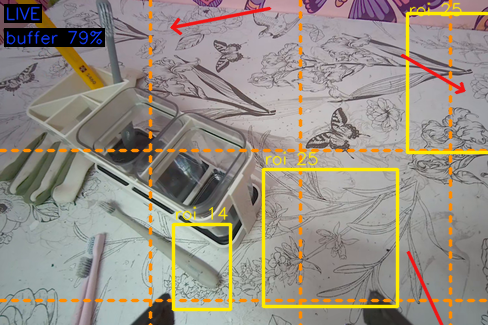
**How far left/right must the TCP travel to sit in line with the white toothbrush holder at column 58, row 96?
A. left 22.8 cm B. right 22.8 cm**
A

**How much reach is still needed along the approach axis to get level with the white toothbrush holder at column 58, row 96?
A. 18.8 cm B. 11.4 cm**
A

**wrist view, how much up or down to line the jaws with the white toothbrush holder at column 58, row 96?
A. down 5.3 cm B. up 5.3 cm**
B

